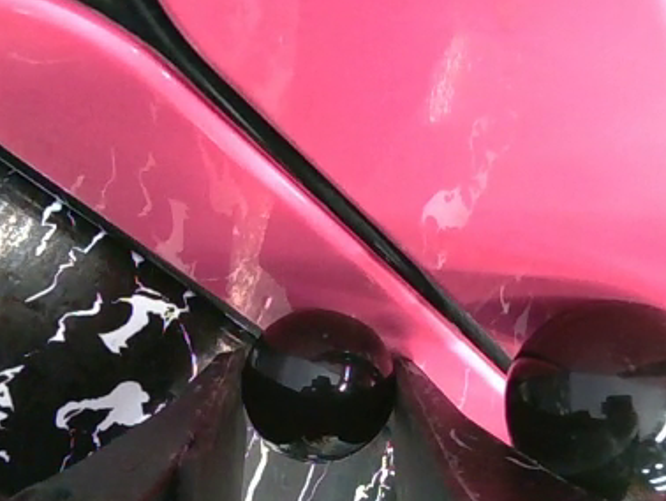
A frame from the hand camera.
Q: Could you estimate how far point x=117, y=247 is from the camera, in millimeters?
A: 144
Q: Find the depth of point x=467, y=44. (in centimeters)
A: 6.2
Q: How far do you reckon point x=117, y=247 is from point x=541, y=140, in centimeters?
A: 10.1
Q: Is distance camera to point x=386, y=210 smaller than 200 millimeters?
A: Yes.
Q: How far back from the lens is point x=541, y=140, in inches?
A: 2.7
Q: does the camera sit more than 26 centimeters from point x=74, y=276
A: No.
